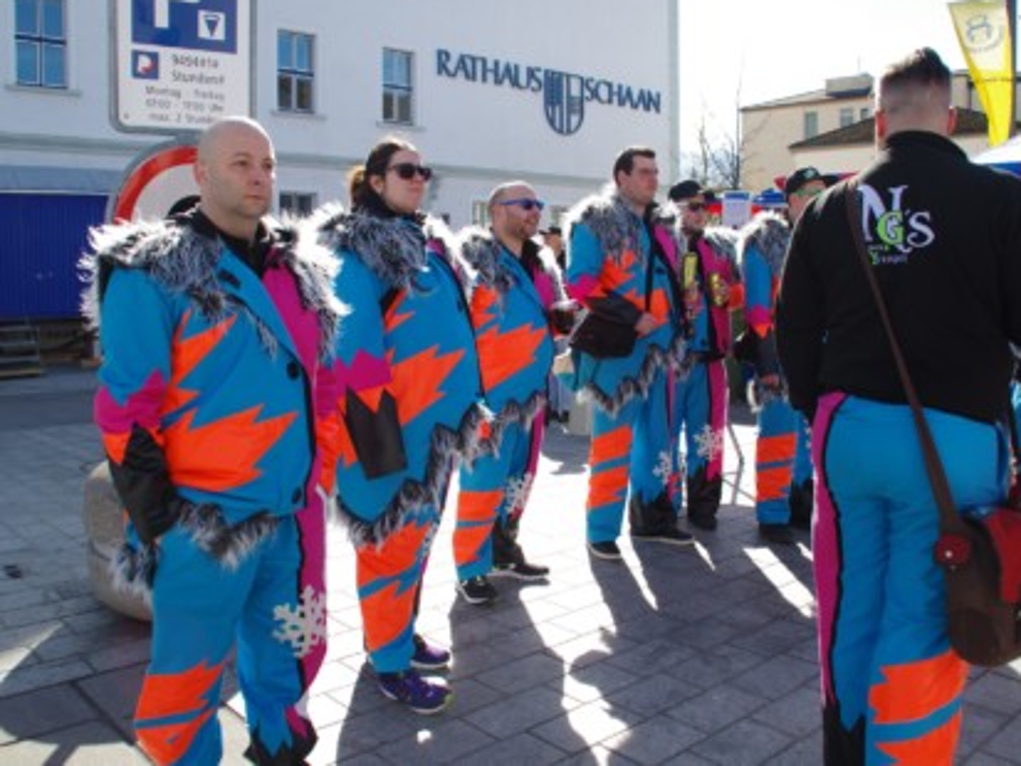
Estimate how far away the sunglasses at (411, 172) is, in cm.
287.4
